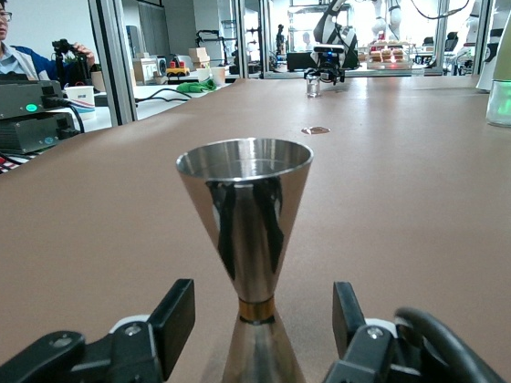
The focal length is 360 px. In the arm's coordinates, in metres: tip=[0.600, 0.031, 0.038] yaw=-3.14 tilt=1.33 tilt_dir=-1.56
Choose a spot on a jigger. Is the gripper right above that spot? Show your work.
Jigger: pixel (245, 225)
Spot straight below the gripper: (262, 308)
Gap right in the image ~ 0.001 m
Gap up in the image ~ -0.036 m, ignoring height (the point only appears above the landing spot because of the viewpoint)
Image right, in the arm's axes = (cos(yaw), sin(yaw)) = (cos(-3.14), sin(-3.14)) = (-1.000, -0.002)
Image up, in the arm's axes = (-sin(yaw), cos(yaw)) = (0.002, -1.000)
Move = gap right * image right + gap up * image up = 0.001 * (-1.000, -0.002) + (-0.036) * (0.002, -1.000) = (-0.001, 0.036) m
Goal = tip + move = (0.600, 0.031) + (-0.001, 0.036) = (0.599, 0.067) m
Length of the move = sqrt((-0.001)**2 + 0.036**2) = 0.036 m
Lined up (within 0.02 m)? 0.036 >= 0.02, so no
